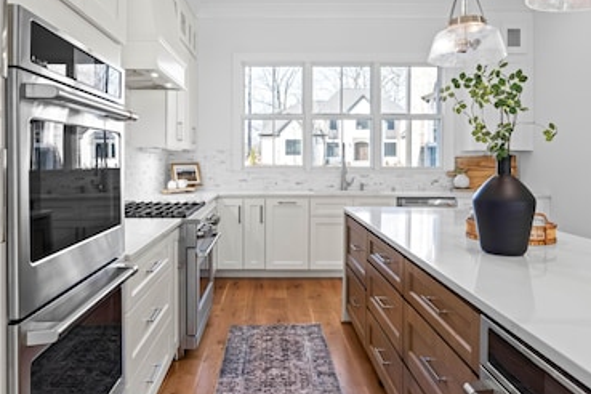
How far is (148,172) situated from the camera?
4285mm

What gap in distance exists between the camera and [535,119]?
522 cm

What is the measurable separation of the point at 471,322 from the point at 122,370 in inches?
45.5

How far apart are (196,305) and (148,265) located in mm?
929

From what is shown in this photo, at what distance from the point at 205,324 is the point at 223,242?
4.96 ft

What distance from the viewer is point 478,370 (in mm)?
1313

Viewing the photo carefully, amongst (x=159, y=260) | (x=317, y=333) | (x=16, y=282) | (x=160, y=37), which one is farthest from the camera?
(x=317, y=333)

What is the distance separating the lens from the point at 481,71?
1822 mm

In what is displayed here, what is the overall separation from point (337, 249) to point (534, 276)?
3439mm

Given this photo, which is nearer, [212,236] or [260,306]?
[212,236]

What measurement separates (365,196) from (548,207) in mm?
1792

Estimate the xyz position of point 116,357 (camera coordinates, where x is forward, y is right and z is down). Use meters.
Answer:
(1.63, -0.60, 0.53)

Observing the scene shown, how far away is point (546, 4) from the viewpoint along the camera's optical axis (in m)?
2.05

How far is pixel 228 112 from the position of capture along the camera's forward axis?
5.20 metres

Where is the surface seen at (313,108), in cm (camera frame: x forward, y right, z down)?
(534, 18, -98)

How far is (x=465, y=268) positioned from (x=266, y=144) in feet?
12.9

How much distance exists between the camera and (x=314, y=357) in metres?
2.97

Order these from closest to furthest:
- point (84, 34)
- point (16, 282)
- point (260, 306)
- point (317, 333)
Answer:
point (16, 282) → point (84, 34) → point (317, 333) → point (260, 306)

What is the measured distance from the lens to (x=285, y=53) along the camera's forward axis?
5176 millimetres

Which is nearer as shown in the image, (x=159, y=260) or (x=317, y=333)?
(x=159, y=260)

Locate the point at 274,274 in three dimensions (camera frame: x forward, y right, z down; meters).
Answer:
(4.99, -0.22, 0.77)

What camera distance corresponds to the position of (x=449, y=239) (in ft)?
7.04

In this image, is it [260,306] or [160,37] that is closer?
[160,37]
